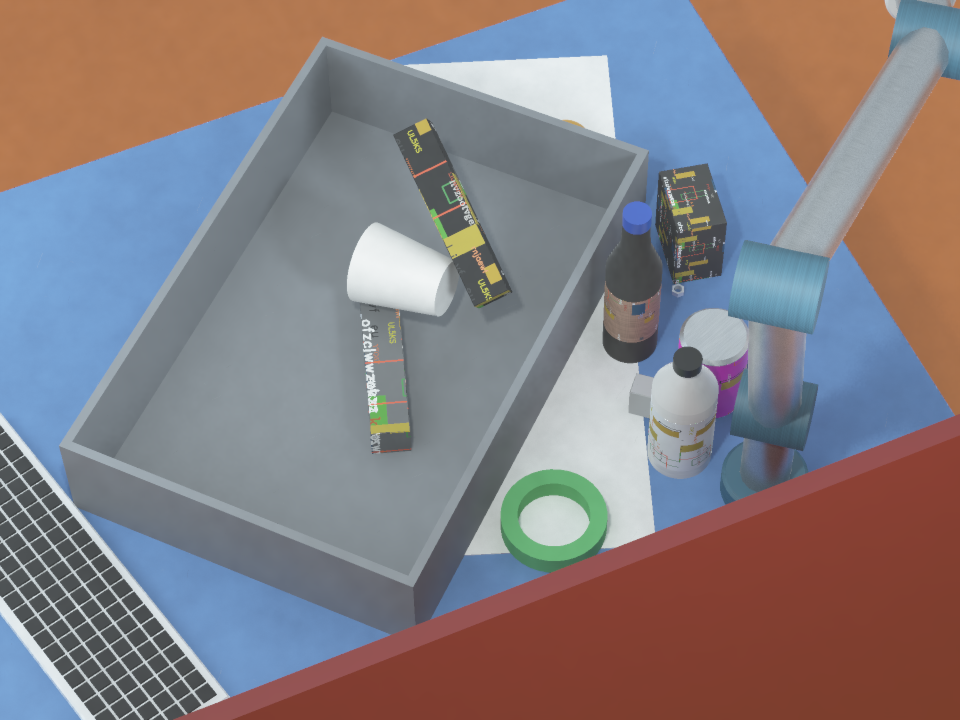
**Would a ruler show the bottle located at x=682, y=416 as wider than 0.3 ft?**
Nope

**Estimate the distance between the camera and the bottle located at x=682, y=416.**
~9.1 ft

